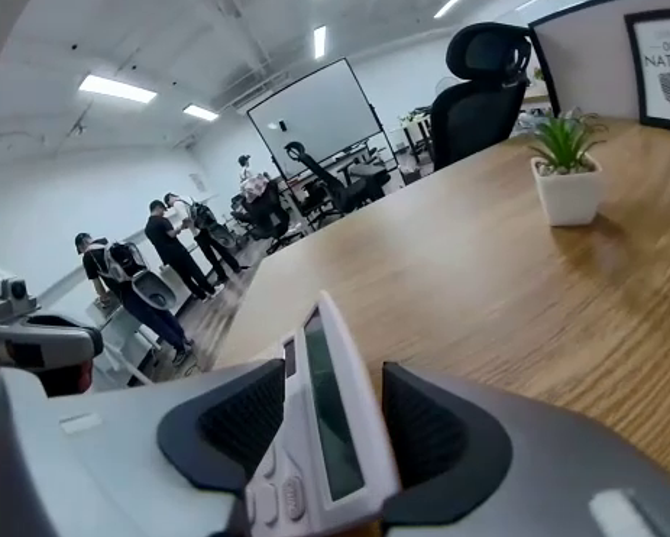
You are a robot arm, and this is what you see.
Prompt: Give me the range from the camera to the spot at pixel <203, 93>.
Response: 343 centimeters

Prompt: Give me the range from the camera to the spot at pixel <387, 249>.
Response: 24 centimeters

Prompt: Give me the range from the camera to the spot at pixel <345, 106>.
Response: 205 centimeters

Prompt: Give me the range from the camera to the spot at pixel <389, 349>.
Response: 14 centimeters

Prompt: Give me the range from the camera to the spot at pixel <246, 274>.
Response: 319 centimeters

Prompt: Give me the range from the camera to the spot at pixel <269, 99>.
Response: 196 centimeters

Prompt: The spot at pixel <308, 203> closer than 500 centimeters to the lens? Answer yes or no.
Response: yes

